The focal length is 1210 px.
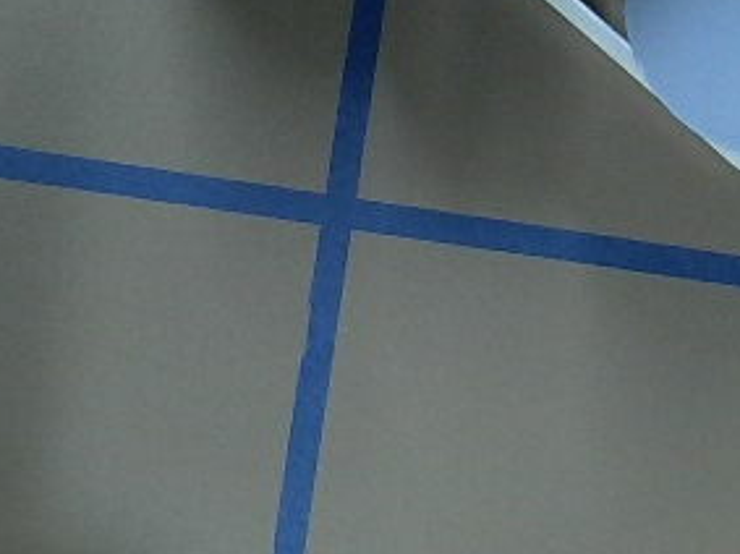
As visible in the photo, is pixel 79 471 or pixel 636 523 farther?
pixel 636 523

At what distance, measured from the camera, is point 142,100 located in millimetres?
375

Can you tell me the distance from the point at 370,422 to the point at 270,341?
0.133ft

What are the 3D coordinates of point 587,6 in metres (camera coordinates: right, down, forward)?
(0.067, -0.085, 0.386)

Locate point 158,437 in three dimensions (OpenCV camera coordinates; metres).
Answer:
(-0.066, 0.050, 0.373)

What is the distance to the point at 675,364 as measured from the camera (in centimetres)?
39.9

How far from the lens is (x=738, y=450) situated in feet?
1.317

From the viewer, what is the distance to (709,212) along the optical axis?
40.2 centimetres

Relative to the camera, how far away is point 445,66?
38.9 cm

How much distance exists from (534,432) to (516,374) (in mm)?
19

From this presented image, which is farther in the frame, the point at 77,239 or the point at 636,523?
the point at 636,523

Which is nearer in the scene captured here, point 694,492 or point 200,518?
point 200,518

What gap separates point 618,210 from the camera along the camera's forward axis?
397 mm

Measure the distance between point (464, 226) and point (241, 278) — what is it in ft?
0.239

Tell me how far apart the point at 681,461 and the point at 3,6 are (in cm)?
25.9

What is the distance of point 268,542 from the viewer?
1.240 feet

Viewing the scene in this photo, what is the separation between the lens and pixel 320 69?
1.259 feet

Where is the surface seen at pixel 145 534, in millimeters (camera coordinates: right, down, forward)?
(-70, 80, 372)

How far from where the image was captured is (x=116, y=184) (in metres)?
0.373

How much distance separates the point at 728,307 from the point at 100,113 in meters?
0.210

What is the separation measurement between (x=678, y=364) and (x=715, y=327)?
0.055 ft
